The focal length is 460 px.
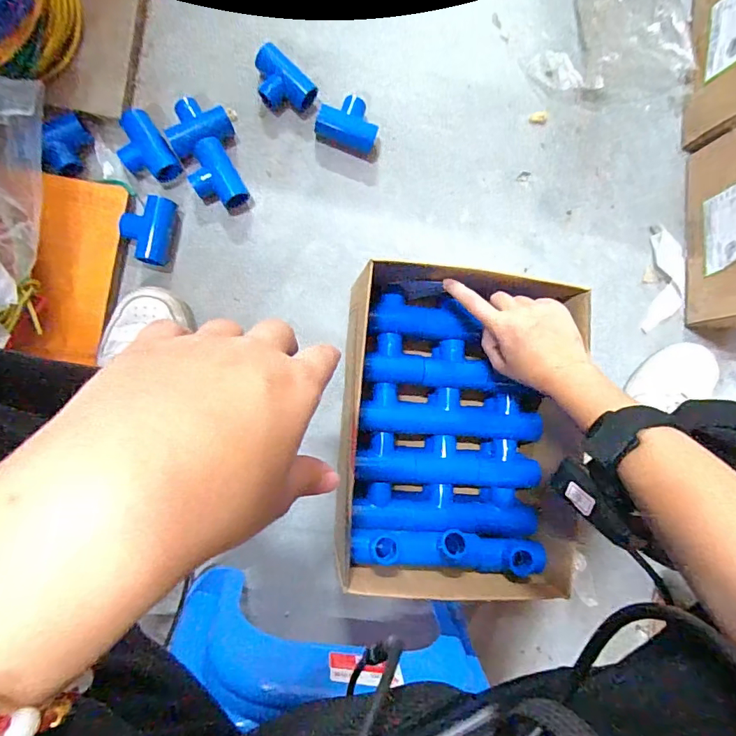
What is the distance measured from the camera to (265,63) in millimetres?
497

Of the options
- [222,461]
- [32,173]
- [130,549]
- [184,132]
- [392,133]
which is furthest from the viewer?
[392,133]

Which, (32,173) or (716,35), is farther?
(716,35)

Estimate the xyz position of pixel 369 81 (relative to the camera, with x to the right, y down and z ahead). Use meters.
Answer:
(0.001, -0.331, 0.533)

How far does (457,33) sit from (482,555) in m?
0.589

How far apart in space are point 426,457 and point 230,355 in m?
0.366

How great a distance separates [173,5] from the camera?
495 mm

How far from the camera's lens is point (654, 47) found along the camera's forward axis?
1.808 ft

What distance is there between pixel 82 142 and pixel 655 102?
666mm

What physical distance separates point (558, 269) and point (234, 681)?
539 mm

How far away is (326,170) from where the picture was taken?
528 millimetres

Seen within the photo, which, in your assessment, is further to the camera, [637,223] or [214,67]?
[637,223]

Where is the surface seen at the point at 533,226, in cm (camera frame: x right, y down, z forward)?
(20.3, -17.3, 56.4)

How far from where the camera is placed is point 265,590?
0.522 metres

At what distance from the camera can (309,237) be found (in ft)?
1.744

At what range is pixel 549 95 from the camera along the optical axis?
554mm

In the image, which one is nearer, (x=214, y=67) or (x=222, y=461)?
(x=222, y=461)

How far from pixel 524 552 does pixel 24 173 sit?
0.603 metres

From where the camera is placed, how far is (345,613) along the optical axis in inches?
21.07

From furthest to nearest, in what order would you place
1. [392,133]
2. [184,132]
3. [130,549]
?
[392,133] > [184,132] > [130,549]

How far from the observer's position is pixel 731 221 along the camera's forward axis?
51.1 centimetres

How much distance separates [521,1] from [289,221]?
38.5 cm

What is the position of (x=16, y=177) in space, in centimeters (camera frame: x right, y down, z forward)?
(-33.7, -18.3, 44.2)
